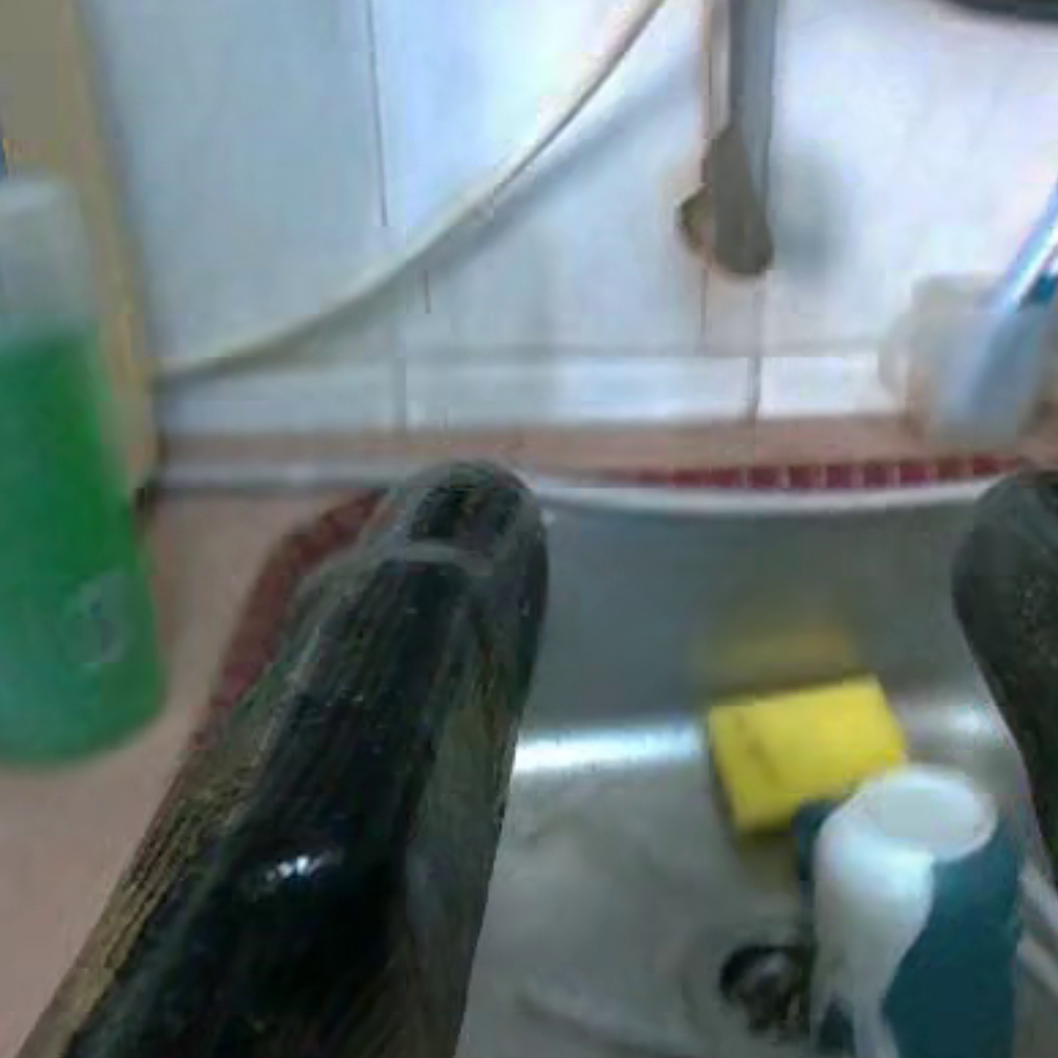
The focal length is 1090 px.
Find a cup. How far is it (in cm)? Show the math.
Position in the image: (912, 920)
Endpoints: (813, 931), (1018, 931)
Apparent size = 1018 - 813 = 205 px
Physical size: about 7.6 cm
Depth = focal length * physical size / apparent size = 1090 * 7.6 / 205 = 40.4 cm
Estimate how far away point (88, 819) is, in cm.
30.8
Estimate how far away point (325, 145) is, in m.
0.510
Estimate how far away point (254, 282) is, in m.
0.527
